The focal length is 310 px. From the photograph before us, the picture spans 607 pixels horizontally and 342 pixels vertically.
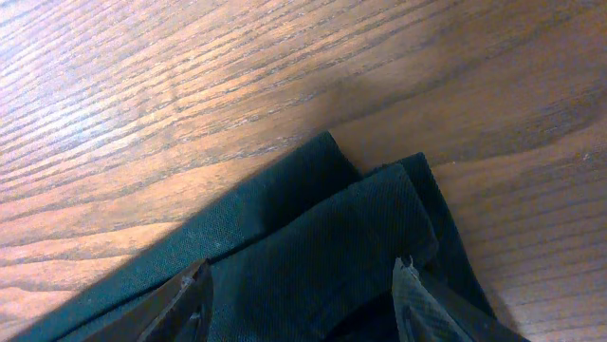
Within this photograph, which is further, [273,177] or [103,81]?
[103,81]

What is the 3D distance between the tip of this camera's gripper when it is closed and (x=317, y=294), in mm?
27

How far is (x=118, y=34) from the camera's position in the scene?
18.2 cm

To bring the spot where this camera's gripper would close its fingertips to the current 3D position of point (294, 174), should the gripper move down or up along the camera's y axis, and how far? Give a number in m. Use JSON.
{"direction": "up", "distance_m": 0.033}

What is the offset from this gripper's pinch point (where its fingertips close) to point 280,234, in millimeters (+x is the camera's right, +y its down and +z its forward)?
(-8, -8, 31)

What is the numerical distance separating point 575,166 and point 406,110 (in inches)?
2.45

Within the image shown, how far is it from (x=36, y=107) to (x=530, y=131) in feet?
0.894

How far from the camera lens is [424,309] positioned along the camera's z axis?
0.072 m

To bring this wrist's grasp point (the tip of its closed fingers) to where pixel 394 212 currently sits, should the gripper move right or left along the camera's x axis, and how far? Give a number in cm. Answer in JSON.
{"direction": "right", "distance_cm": 3.3}

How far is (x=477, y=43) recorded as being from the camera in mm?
122

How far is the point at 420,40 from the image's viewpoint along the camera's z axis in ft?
0.423

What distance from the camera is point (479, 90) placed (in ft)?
0.395

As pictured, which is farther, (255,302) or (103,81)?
(103,81)

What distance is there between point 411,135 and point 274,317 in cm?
9.2

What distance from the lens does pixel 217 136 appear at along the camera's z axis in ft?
0.508

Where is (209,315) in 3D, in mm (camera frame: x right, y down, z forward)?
(-28, 44, 92)

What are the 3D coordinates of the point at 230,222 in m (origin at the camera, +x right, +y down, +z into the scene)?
(-0.031, 0.024, 0.139)

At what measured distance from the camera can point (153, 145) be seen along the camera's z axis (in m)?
0.167

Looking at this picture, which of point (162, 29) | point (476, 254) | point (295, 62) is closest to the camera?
point (476, 254)

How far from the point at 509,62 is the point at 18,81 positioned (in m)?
0.286

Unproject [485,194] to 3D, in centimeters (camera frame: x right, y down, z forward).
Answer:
(7.1, 0.9, 11.7)

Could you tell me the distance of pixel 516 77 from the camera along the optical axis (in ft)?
0.384

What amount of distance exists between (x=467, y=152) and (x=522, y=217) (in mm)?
30

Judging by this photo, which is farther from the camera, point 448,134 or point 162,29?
point 162,29

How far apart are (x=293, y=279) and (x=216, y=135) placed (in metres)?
0.080

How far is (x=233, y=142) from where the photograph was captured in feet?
0.498

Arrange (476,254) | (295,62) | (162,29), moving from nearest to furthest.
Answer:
(476,254), (295,62), (162,29)
